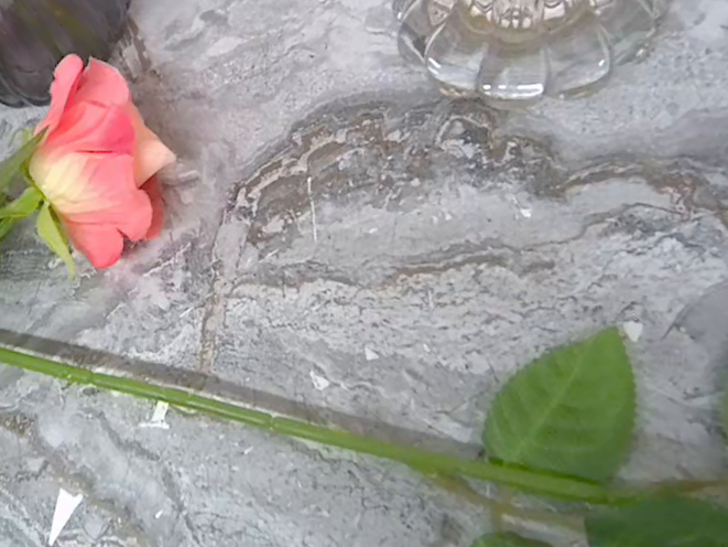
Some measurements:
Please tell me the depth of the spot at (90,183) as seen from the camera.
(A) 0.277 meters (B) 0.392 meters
(A)

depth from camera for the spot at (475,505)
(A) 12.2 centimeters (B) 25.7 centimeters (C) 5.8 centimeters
(B)

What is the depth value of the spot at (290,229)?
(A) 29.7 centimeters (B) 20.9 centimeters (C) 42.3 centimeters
(A)

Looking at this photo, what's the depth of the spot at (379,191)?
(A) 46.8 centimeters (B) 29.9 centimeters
(B)

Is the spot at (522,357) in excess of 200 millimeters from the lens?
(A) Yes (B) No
(A)

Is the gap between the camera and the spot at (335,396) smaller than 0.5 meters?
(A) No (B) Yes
(B)

